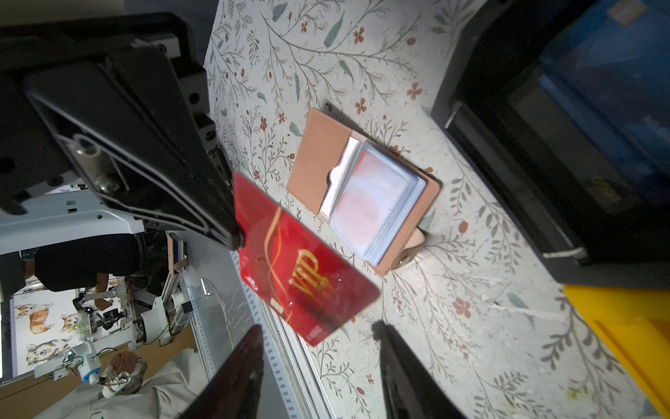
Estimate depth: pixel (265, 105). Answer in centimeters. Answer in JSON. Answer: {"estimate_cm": 35.2}
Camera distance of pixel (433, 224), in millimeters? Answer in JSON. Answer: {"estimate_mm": 201}
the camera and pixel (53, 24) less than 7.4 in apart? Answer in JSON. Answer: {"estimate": true}
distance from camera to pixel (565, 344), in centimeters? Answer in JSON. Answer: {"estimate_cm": 15.2}
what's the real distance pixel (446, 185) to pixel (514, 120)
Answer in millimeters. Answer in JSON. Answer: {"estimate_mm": 58}
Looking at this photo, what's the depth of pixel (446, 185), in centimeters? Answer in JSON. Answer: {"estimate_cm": 19.1}
